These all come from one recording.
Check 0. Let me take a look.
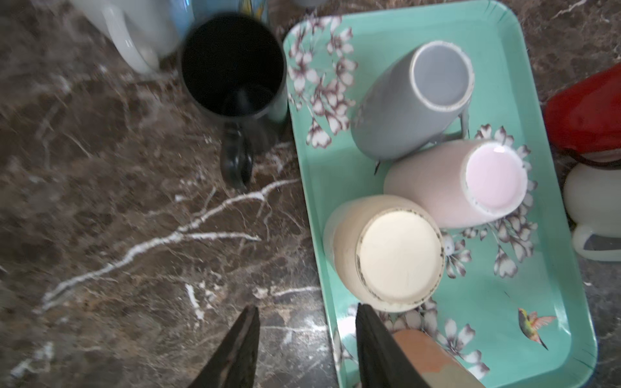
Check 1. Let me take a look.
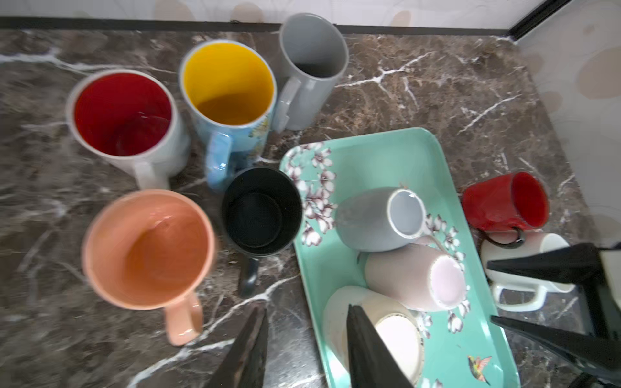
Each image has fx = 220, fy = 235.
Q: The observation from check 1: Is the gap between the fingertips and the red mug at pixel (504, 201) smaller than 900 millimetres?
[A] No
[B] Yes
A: [B]
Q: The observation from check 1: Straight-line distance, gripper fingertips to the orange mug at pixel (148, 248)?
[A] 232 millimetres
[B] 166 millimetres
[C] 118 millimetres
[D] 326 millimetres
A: [A]
